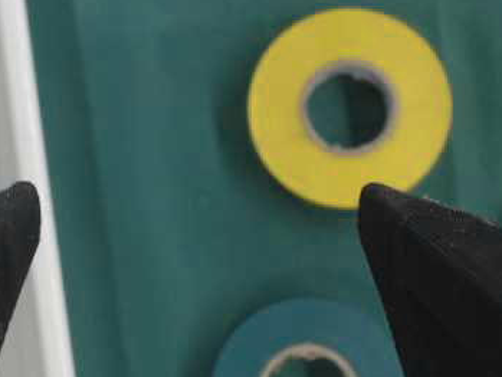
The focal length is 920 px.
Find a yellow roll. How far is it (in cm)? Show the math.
Pixel: (364, 45)
Edge pixels: (253, 140), (443, 73)
Apparent span = √((443 - 253)² + (140 - 73)²) = 201 px
Real span ≈ 7.4 cm
Distance from the camera = focal length · real span / apparent span = 920 · 7.4 / 201 = 33.9 cm
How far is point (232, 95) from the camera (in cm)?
36.2
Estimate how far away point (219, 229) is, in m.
0.36
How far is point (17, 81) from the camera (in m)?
0.33
